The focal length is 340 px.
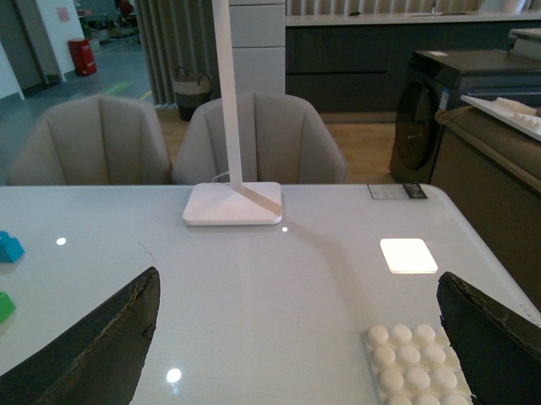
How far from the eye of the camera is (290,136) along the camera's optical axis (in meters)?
1.033

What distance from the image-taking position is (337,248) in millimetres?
678

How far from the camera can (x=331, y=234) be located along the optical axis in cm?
71.7

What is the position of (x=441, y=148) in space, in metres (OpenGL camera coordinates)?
(0.890, 0.301, -1.743)

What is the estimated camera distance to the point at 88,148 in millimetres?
1044

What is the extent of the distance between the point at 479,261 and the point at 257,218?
449mm

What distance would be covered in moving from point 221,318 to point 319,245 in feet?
0.827

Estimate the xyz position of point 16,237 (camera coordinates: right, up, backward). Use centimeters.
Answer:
(-54.0, -6.6, -70.8)

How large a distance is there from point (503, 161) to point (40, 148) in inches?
61.19

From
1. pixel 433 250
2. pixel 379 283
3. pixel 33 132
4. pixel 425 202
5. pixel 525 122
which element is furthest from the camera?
pixel 525 122

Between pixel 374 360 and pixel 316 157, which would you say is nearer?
pixel 374 360

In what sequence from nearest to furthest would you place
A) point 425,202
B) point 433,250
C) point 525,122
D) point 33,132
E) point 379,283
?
point 379,283, point 433,250, point 425,202, point 33,132, point 525,122

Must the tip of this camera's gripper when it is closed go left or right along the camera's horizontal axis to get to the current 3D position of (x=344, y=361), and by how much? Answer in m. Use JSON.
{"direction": "right", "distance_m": 0.095}

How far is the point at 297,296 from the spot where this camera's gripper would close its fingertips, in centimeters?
49.4

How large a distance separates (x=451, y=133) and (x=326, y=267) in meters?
1.372

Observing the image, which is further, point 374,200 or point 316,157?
point 316,157

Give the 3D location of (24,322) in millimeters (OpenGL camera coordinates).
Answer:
(-376, -178, -510)

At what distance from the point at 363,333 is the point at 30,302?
0.538m

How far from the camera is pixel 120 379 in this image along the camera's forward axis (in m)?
0.079

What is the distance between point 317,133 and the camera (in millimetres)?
998

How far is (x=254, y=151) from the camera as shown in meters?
1.078

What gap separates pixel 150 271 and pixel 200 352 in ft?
1.449

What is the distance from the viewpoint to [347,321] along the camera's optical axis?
1.731ft

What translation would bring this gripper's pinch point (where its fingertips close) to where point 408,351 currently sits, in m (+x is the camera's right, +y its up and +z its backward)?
(0.184, -0.179, -0.364)

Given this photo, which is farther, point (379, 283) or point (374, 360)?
point (379, 283)

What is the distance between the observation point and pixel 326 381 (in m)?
0.444

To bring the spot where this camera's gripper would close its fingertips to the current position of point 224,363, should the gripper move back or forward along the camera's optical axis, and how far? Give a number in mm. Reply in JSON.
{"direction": "forward", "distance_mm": 373}
